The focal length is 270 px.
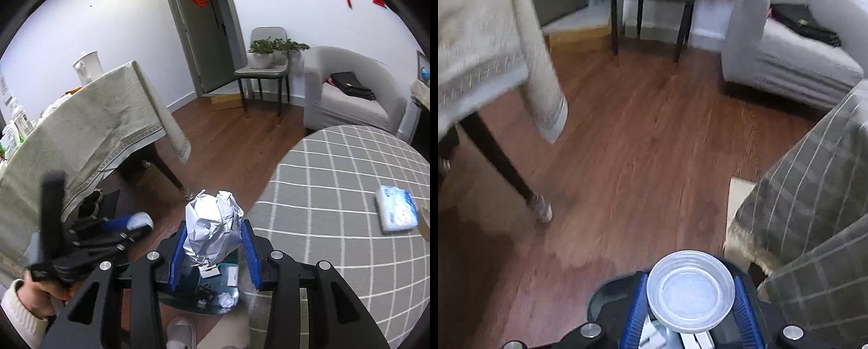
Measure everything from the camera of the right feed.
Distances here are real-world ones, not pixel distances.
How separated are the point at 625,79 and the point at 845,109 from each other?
1110 millimetres

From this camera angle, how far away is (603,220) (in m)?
0.71

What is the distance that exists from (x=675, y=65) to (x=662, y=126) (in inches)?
17.66

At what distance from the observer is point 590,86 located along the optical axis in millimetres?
1181

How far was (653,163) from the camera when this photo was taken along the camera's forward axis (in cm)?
86.0

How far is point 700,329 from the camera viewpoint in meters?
0.10

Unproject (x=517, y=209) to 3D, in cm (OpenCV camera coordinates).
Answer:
(-40.3, 8.8, 72.4)

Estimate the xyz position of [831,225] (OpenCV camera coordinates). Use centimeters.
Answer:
(19.2, 5.1, 24.3)

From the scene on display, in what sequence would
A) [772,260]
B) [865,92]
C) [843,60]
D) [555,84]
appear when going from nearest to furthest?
1. [865,92]
2. [772,260]
3. [555,84]
4. [843,60]

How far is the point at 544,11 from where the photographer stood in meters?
1.84

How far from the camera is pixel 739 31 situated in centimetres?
90.2

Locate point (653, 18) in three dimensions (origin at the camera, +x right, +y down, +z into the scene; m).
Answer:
(-0.031, -0.991, 1.513)

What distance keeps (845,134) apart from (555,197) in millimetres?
725

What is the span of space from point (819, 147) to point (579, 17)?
243.6cm

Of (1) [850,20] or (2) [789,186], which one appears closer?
(2) [789,186]

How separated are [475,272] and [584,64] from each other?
3.738ft

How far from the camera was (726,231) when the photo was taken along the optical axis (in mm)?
703

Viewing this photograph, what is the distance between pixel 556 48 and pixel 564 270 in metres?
1.32

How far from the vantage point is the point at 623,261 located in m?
0.63

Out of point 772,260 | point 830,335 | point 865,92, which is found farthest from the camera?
point 772,260

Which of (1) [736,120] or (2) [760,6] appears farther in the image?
(1) [736,120]

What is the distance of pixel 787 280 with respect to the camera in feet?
0.79
